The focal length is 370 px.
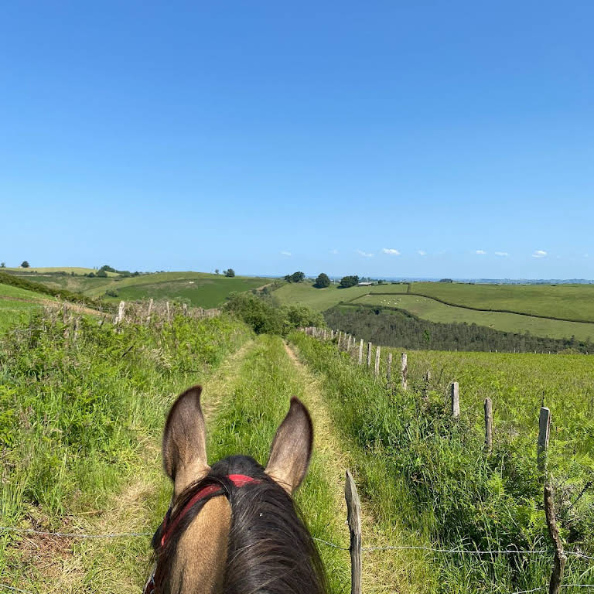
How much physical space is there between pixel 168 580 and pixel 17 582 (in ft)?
8.85

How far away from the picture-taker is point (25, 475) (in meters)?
3.41

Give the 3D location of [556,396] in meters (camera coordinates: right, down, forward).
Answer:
(8.18, 3.13, 11.57)

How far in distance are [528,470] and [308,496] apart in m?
2.07

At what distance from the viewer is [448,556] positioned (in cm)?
313

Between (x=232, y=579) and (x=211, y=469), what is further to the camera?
(x=211, y=469)

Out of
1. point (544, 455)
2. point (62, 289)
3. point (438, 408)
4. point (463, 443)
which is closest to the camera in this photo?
point (544, 455)

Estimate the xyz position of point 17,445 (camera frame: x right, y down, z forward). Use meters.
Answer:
(-2.83, 1.51, 3.72)

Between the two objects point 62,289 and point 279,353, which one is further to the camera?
point 62,289

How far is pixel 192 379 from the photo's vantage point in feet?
25.7

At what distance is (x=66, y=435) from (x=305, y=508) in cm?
279

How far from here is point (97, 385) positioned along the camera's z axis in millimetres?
5082

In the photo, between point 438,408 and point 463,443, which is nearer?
point 463,443

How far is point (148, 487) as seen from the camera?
12.9ft

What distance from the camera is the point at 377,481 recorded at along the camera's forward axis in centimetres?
430

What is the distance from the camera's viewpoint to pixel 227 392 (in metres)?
8.16

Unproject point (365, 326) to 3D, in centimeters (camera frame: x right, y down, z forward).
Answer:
(1437, 625, 7706)

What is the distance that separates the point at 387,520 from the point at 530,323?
7932 centimetres

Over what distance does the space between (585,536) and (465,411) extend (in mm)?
2448

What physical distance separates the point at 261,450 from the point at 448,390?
306cm

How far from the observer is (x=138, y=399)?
5332 millimetres

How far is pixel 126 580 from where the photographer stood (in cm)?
282

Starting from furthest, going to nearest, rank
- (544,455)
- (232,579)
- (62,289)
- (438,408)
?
(62,289)
(438,408)
(544,455)
(232,579)
